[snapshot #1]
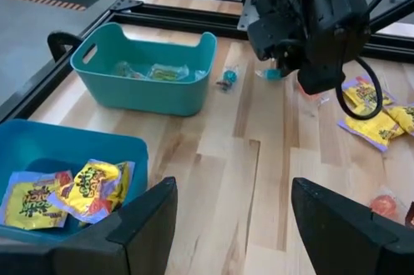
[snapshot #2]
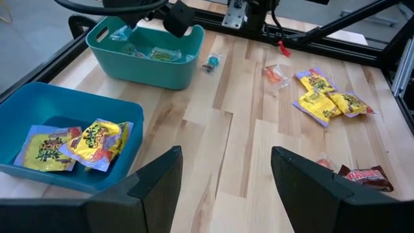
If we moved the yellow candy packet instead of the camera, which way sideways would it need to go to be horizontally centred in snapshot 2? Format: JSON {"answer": "left"}
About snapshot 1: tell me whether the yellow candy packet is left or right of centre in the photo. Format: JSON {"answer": "left"}
